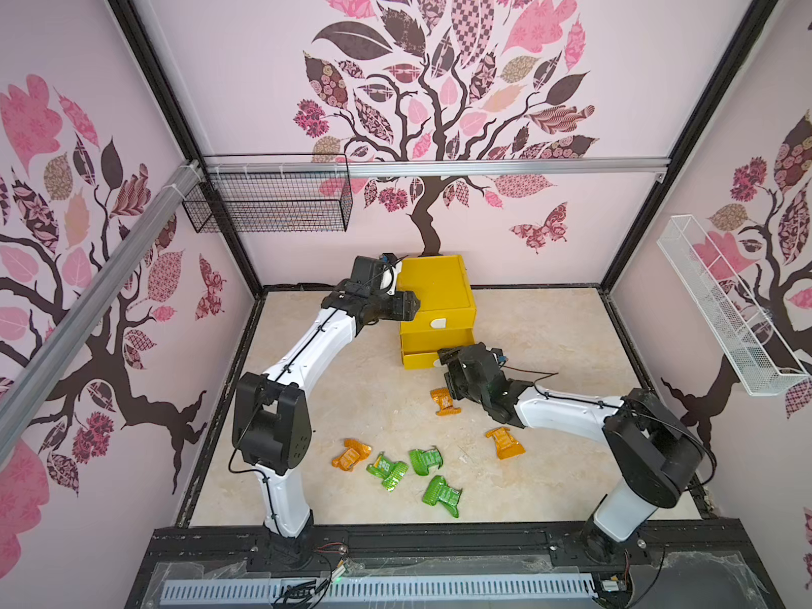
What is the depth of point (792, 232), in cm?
66.1
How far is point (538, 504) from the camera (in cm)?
81.0
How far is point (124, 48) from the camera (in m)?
0.717
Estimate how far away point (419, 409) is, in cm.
95.8
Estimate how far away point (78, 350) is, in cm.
57.7
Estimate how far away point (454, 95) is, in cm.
84.5
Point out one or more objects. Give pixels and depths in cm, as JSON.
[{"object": "black wire basket", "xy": [232, 194], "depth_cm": 107.0}, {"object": "black base frame", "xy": [683, 566], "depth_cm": 73.2}, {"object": "white wire basket", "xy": [745, 338], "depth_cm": 76.2}, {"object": "white slotted cable duct", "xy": [574, 585], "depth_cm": 71.6}]
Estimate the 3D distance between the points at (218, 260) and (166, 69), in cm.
45.6
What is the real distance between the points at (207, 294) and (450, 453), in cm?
76.5
